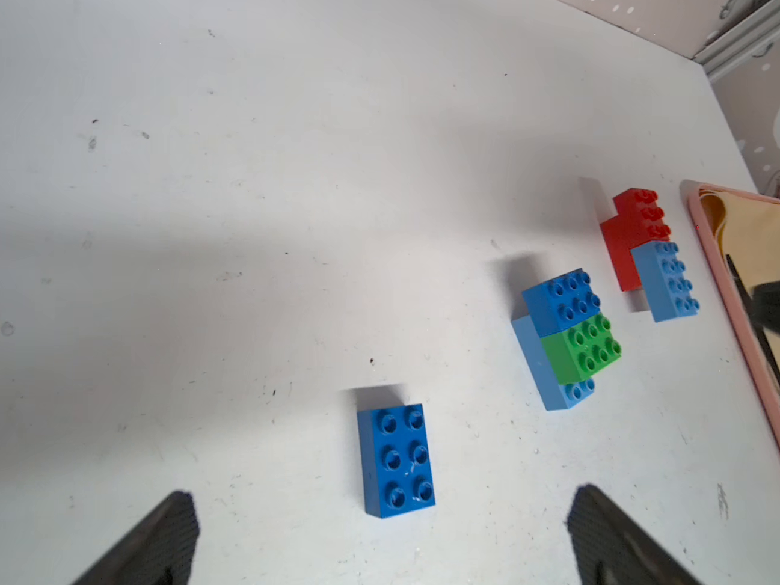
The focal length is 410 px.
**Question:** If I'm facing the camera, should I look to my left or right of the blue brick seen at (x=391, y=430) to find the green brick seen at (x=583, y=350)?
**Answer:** left

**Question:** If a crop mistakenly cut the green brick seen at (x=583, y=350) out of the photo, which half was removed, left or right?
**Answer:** right

